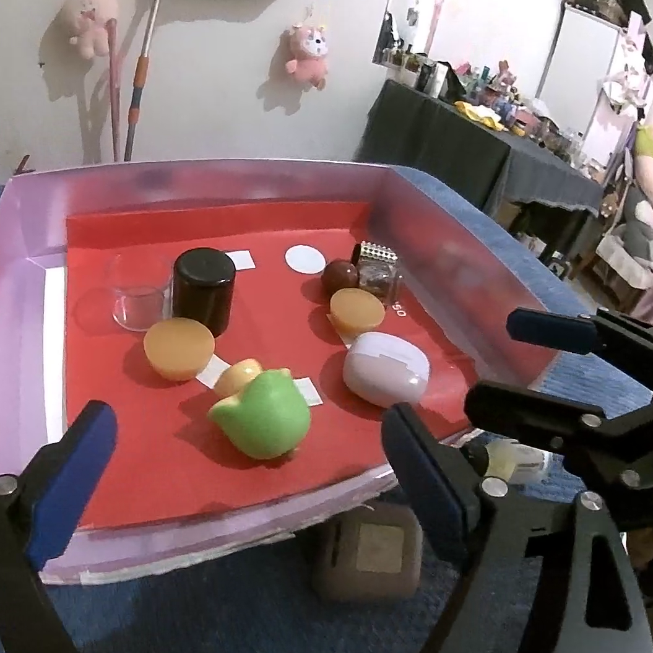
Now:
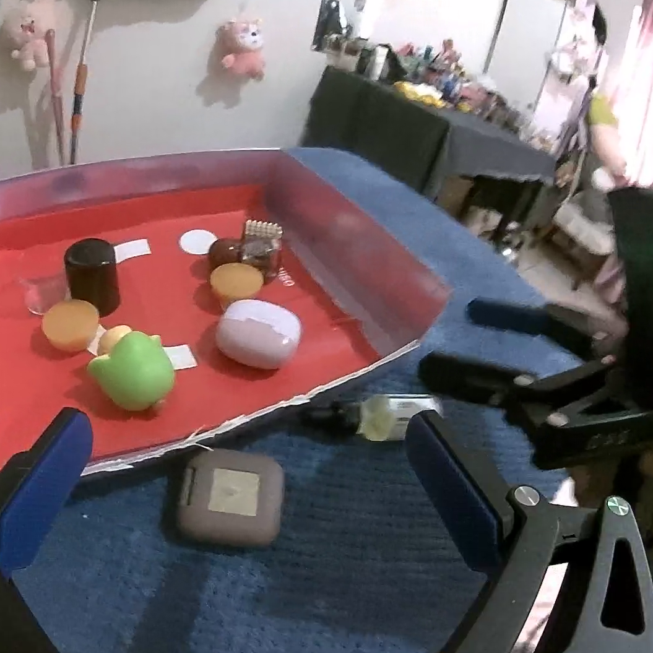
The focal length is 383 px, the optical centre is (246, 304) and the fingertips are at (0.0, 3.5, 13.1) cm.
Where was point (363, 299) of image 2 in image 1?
[469, 334]
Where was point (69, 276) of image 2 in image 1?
[177, 291]
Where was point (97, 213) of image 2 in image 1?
[189, 217]
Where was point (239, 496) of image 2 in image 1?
[385, 553]
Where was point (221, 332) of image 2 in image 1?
[350, 368]
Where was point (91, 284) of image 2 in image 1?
[205, 303]
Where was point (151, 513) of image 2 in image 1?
[281, 572]
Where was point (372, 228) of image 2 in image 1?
[486, 260]
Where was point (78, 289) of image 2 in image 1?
[188, 308]
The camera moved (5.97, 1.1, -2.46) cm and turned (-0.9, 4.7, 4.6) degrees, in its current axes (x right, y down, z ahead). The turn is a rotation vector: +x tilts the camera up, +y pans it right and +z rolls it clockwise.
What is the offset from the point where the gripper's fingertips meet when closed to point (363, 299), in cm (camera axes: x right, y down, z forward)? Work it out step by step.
Match in image 1: (469, 334)
Lens distortion: too large to triangulate
Estimated depth ≈ 29.7 cm
Right of the camera ≈ 9.4 cm
Down from the camera ≈ -0.4 cm
From the fingertips = (right, down, depth) - fingertips = (9.4, -0.4, 29.7) - (0.0, 3.5, 13.1) = (9.4, -3.9, 16.6) cm
Between the fingers? no
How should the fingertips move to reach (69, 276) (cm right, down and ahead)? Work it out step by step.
Match in image 1: (177, 291)
Lens distortion: too large to triangulate
Estimated depth ≈ 22.9 cm
Right of the camera ≈ -11.4 cm
Down from the camera ≈ -1.8 cm
From the fingertips = (right, down, depth) - fingertips = (-11.4, -1.8, 22.9) - (0.0, 3.5, 13.1) = (-11.4, -5.3, 9.8) cm
Between the fingers? no
